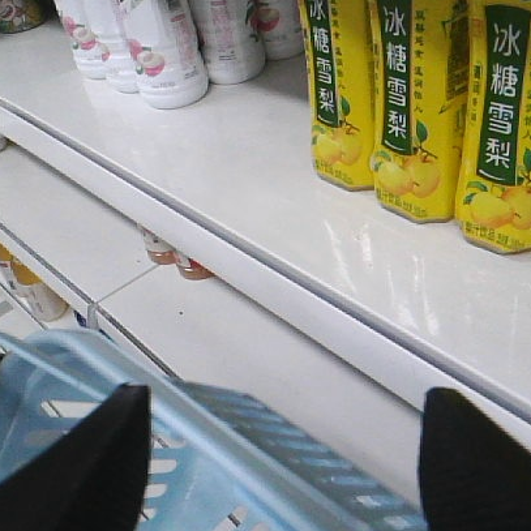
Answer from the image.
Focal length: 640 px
Please estimate the fingertips' distance from the yellow label seen at (418, 17). Answer in inches.
10.2 in
What planar move lines the claw up with the light blue basket seen at (258, 482), no forward motion (inches)?
left: 0.3 in, down: 2.1 in
How far away along the pointing direction is the light blue basket seen at (258, 482) from the gripper fingertips (inches)?
2.0 in
